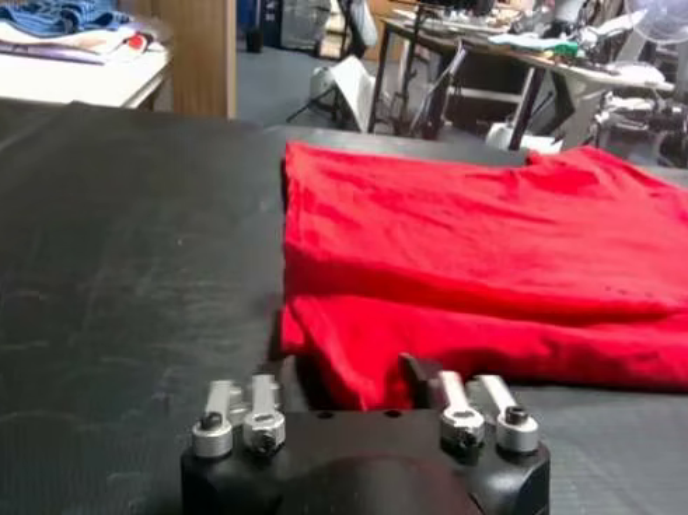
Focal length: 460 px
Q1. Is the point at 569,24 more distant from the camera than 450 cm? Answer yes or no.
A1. No

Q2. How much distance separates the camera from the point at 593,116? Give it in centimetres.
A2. 168.8 cm

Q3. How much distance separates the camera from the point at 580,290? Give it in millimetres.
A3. 318 mm

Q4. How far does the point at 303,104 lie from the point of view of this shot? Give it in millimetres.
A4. 3721 mm

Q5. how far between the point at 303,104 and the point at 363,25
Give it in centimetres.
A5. 74.2 cm

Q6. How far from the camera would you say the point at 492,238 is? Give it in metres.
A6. 0.389 m

